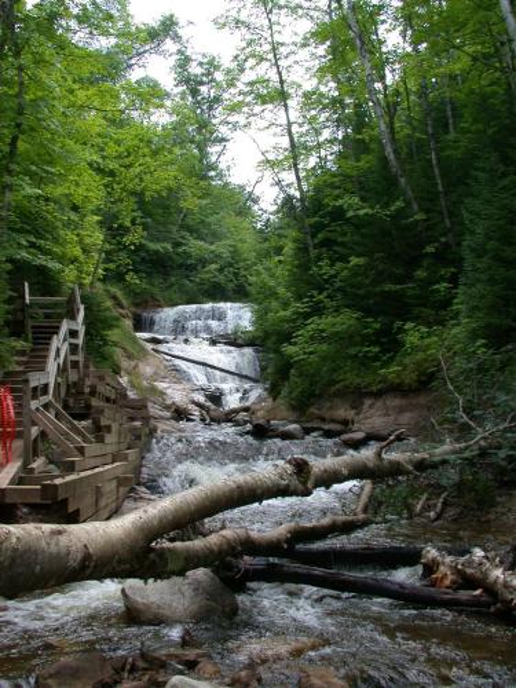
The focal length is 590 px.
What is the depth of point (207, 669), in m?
3.92
